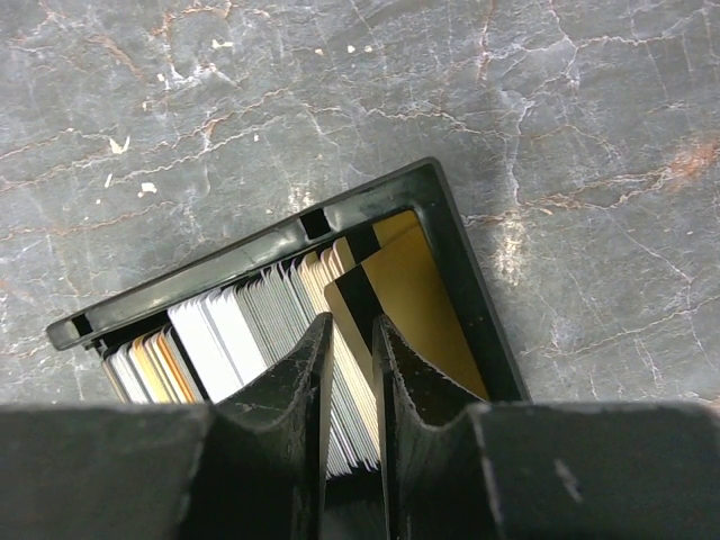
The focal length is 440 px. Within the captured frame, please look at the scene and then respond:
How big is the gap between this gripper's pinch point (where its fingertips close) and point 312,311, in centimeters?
1.8

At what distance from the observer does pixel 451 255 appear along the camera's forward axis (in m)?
0.111

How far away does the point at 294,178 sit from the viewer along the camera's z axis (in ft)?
0.646

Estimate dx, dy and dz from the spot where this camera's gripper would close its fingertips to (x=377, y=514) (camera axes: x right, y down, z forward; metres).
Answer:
(0.009, 0.074, 0.015)

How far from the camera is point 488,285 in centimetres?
18.8

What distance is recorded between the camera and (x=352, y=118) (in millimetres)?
185

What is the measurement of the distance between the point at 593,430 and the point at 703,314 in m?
0.182

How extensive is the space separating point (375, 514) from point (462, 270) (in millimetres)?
108

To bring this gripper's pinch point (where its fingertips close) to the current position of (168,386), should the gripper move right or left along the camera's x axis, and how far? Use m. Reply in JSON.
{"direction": "left", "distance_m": 0.076}

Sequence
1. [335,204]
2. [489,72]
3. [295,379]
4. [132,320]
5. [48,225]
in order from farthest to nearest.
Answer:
[48,225] > [489,72] > [132,320] > [335,204] > [295,379]

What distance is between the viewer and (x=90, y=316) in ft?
0.468

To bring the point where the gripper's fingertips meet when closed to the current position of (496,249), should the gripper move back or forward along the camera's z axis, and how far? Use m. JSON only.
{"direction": "forward", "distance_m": 0.034}

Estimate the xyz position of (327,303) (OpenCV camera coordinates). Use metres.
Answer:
(-0.011, 0.011, 0.157)

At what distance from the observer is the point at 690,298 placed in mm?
171

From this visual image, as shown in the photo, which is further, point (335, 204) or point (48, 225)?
point (48, 225)

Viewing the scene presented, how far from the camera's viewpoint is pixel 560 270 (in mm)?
180

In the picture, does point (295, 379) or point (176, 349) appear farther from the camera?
point (176, 349)

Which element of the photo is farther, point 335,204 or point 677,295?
point 677,295

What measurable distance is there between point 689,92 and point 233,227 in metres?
0.190

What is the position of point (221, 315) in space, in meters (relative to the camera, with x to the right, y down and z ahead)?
(-0.052, 0.017, 0.168)

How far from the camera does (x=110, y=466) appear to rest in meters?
0.031

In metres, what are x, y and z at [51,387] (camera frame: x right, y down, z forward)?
(-0.186, 0.070, 0.265)

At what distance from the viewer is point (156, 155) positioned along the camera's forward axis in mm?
210

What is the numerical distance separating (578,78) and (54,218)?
259 millimetres

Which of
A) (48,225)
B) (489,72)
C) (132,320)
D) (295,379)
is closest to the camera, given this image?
(295,379)

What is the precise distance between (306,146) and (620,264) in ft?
0.453

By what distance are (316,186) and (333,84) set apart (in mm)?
43
